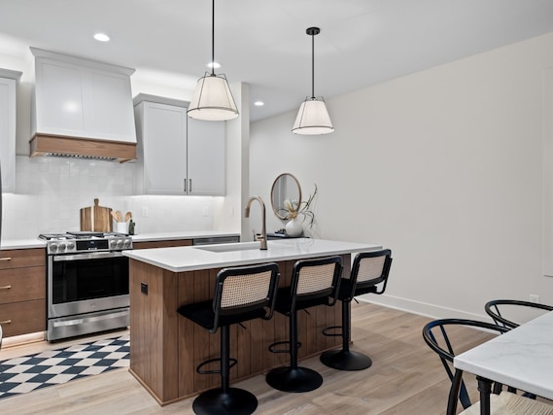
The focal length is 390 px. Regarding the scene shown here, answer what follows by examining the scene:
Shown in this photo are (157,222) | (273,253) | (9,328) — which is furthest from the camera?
(157,222)

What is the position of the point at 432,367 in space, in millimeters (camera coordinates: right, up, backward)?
(1149, -1187, -2916)

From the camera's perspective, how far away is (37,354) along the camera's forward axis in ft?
10.5

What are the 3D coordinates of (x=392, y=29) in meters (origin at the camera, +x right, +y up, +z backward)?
(0.97, 1.50, -3.30)

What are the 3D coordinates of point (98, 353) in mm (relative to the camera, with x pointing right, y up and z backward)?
(-1485, -1217, -3206)

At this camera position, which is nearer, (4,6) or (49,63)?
(4,6)

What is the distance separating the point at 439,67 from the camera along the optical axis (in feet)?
13.6

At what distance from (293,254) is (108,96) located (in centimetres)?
277

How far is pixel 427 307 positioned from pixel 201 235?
260cm

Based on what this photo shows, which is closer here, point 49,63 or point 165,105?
point 49,63

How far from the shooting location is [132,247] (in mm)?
3918

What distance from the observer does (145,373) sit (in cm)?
257

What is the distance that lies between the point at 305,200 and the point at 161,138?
2324mm

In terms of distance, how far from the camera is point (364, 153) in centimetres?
492

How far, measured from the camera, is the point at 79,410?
7.41 feet

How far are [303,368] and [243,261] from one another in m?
1.03

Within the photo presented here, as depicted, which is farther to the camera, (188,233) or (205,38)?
(188,233)

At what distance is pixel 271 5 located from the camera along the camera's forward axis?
114 inches

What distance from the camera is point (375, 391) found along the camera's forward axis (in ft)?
8.37

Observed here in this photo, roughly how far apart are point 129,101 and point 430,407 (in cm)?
391

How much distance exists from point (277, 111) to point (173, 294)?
4305 millimetres

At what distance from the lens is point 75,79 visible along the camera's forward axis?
385 centimetres

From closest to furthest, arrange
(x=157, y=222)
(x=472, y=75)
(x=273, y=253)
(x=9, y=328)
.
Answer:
(x=273, y=253), (x=9, y=328), (x=472, y=75), (x=157, y=222)
